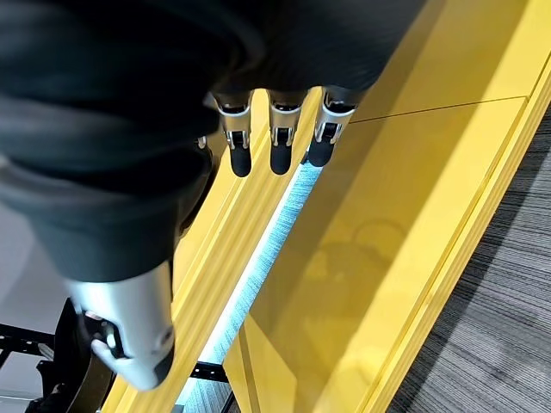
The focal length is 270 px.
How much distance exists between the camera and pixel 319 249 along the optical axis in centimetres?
64.3

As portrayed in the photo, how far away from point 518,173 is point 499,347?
1.044 feet

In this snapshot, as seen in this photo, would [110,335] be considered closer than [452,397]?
Yes

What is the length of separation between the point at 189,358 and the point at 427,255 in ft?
1.260

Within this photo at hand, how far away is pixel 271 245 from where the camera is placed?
83.1cm

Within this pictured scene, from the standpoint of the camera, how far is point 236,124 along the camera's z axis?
13.8 cm

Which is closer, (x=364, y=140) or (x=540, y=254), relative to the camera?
(x=540, y=254)

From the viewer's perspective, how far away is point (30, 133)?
0.149 feet

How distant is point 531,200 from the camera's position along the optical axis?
481 millimetres

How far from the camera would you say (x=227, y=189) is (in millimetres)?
258

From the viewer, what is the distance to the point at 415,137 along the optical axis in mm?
534

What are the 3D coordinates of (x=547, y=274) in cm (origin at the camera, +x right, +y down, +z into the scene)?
(45.3, 8.6, 42.6)

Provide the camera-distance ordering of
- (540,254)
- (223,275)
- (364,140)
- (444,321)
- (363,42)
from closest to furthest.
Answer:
(363,42) < (223,275) < (540,254) < (444,321) < (364,140)

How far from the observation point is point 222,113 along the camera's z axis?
13.1cm

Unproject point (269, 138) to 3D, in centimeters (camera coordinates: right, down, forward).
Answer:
(0.6, -7.2, 24.0)

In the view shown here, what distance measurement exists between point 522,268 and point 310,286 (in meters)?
0.375

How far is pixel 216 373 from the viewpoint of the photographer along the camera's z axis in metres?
0.819

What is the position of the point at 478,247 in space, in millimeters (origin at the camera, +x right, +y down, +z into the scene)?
(413, 53, 523)

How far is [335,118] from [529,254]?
54.2cm

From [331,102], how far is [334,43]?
0.148 feet

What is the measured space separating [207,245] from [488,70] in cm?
55.3

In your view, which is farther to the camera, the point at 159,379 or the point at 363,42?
the point at 159,379

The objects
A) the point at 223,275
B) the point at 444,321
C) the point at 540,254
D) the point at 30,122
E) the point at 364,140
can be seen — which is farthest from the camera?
the point at 364,140
